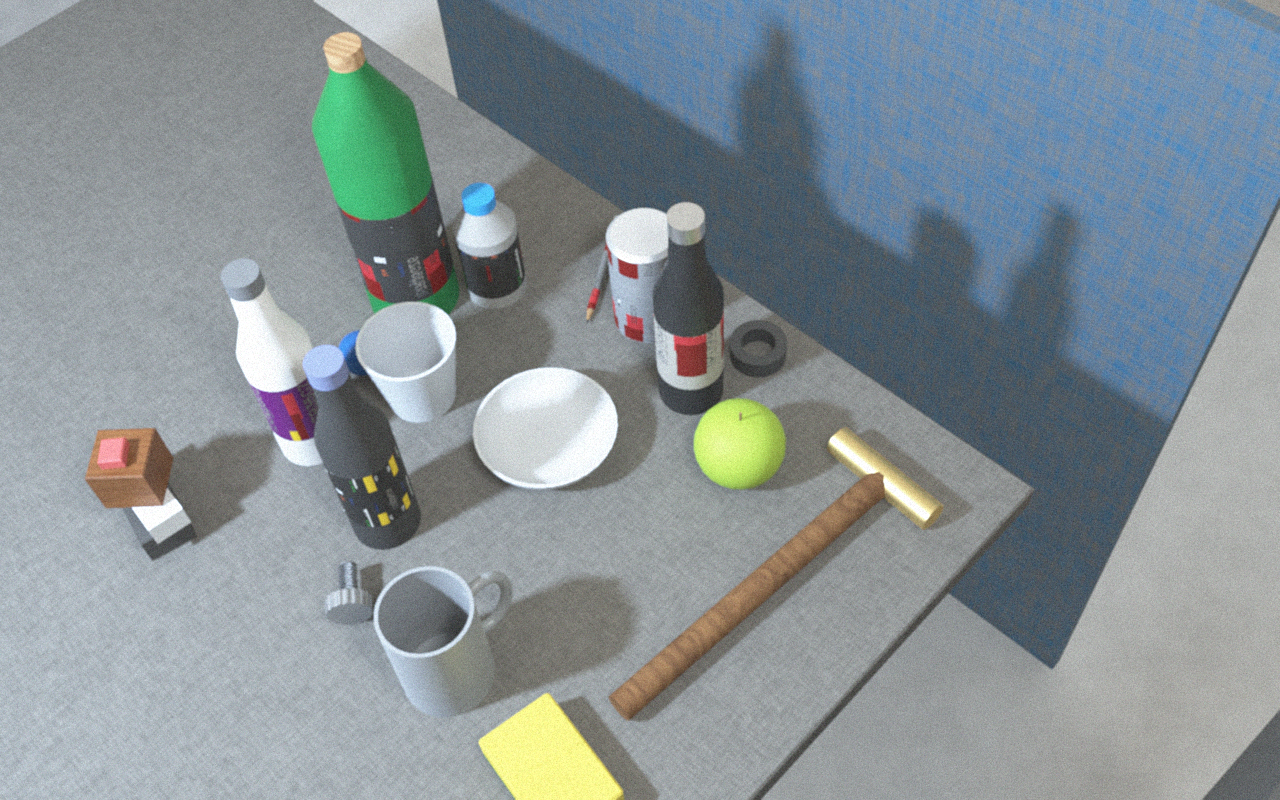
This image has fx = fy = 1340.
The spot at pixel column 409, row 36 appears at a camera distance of 2.9 metres.
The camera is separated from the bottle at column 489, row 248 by 1.2 metres.
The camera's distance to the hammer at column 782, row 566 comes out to 1.1 metres.
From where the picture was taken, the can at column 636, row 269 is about 1.2 metres away.
